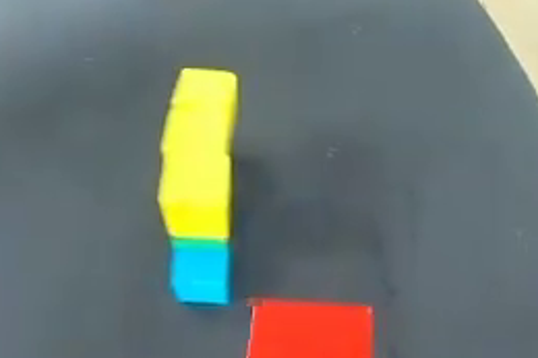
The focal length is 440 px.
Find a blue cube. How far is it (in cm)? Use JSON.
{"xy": [199, 261], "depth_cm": 23.8}
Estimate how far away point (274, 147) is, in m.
0.328
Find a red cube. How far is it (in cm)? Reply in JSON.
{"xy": [311, 348], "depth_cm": 10.2}
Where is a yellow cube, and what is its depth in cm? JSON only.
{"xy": [191, 197], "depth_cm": 19.1}
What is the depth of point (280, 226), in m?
0.294
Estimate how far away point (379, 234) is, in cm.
30.1
